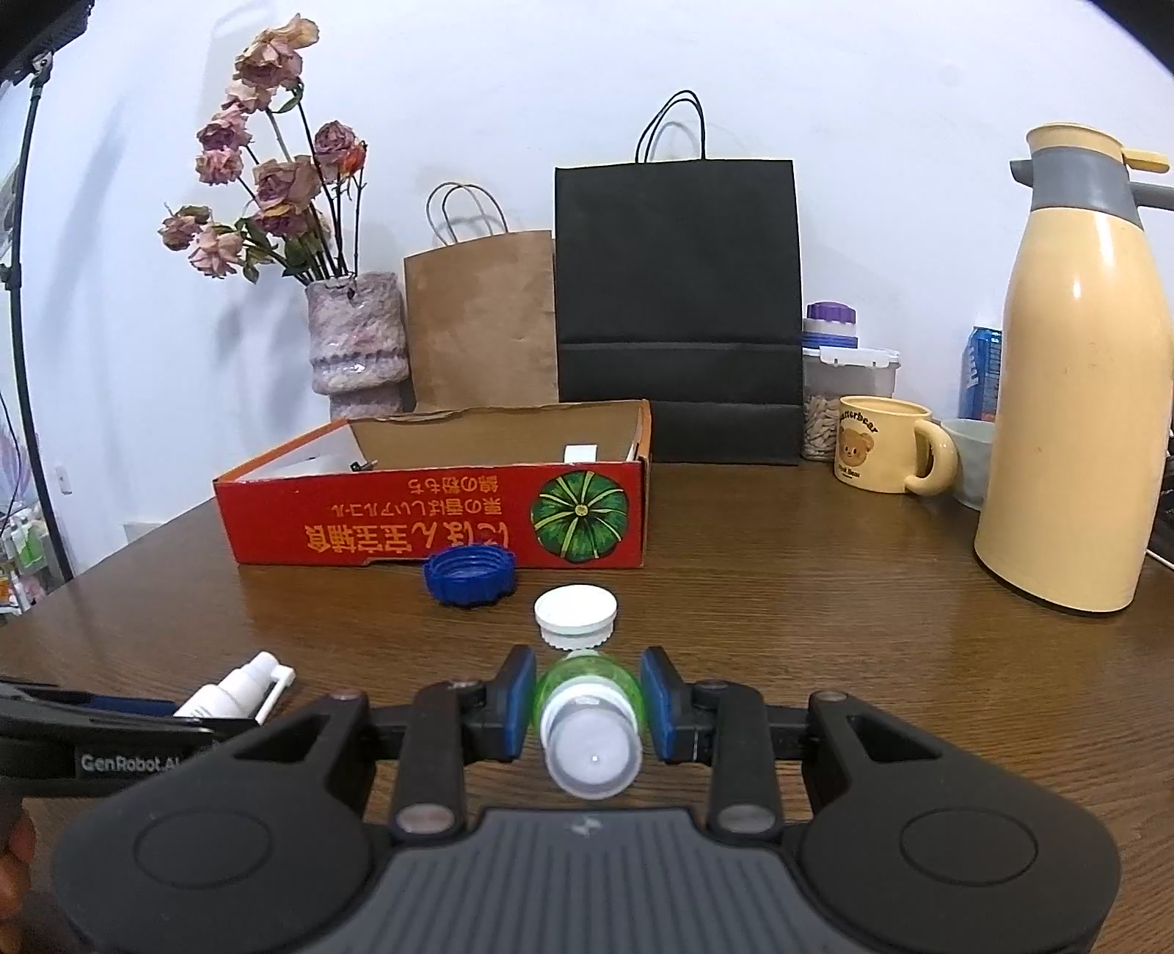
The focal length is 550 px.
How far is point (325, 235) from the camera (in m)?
0.58
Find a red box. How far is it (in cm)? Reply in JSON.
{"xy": [478, 475], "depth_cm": 32.8}
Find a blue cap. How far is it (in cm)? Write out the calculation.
Pixel: (475, 574)
Edge pixels: (424, 577), (515, 574)
Size in pixels = √((515 − 424)² + (577 − 574)²) = 91 px
Physical size ≈ 5.3 cm
Distance = focal length × physical size / size in pixels = 550 × 5.3 / 91 = 32.0 cm
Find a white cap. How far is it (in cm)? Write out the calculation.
Pixel: (577, 617)
Edge pixels: (537, 622), (616, 612)
Size in pixels = √((616 − 537)² + (622 − 612)²) = 80 px
Physical size ≈ 4.0 cm
Distance = focal length × physical size / size in pixels = 550 × 4.0 / 80 = 27.5 cm
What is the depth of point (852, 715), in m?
0.08
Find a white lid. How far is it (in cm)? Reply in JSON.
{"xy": [833, 356], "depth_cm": 50.0}
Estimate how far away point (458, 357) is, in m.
0.64
